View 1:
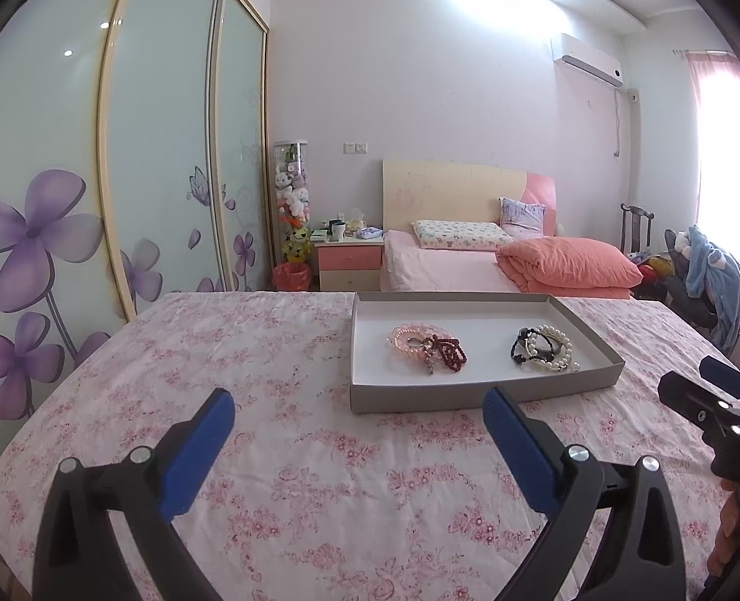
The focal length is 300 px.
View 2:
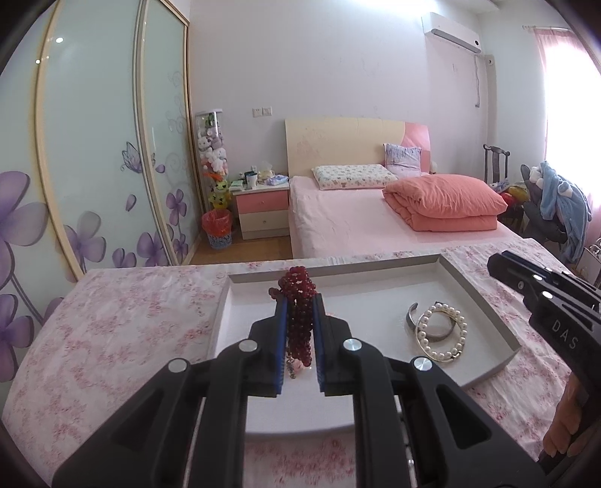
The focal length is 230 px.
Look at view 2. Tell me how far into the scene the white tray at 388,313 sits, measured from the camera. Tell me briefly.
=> 26.7 centimetres or so.
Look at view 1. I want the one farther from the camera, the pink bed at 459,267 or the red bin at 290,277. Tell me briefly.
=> The red bin is the more distant one.
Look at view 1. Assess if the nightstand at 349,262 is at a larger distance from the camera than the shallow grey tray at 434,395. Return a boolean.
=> True
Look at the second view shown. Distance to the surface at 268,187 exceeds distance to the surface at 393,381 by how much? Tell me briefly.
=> Something like 178.9 centimetres.
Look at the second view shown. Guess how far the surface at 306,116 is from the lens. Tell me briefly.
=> It's about 188.7 centimetres away.
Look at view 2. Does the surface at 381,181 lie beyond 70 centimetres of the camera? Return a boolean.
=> True
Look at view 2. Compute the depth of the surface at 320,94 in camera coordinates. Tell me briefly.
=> About 178.9 centimetres from the camera.
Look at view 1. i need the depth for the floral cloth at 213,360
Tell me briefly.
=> It's 33.1 centimetres away.
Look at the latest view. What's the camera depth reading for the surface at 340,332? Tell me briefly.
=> The depth is 8.7 centimetres.
